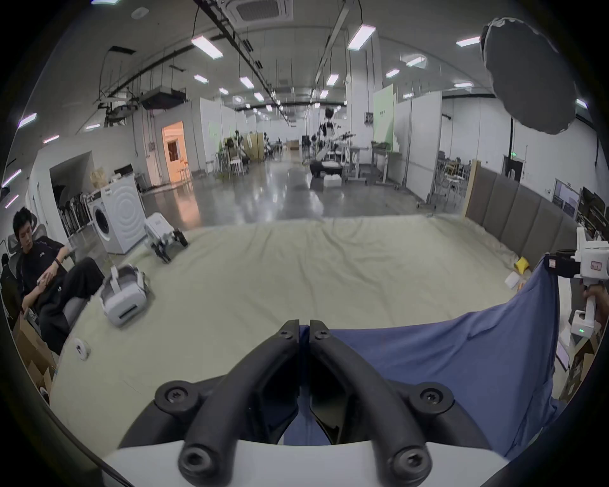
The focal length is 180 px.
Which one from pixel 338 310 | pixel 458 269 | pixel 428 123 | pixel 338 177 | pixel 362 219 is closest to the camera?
pixel 338 310

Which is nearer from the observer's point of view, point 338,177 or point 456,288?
point 456,288

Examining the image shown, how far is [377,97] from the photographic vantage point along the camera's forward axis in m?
2.928

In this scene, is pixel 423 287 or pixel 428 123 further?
pixel 428 123

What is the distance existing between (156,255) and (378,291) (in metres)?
0.899

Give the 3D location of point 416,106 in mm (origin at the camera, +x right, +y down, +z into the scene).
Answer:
(1857, -2288, 2016)

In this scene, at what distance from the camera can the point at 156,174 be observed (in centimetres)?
483.3

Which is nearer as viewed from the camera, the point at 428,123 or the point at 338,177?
the point at 428,123

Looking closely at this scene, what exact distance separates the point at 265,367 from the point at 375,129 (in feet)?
14.908

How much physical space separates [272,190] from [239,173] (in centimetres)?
245.6

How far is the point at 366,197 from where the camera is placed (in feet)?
8.761

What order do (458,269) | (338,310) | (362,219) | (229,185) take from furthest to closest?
(229,185), (362,219), (458,269), (338,310)

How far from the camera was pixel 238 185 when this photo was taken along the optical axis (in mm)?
3708

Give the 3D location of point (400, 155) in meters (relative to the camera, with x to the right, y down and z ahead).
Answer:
(1.900, -1.771, 2.987)

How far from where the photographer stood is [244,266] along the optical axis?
1.852 feet

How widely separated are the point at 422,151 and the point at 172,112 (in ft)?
25.293

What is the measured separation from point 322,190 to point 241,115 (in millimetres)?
5252

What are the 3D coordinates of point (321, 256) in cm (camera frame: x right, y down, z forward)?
(5.6, 4.0, 60.3)

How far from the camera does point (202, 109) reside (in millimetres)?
4381

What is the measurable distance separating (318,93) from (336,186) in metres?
4.969

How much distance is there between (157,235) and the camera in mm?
572

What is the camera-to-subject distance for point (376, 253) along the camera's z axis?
0.601 meters

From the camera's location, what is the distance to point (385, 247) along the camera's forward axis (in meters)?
0.629
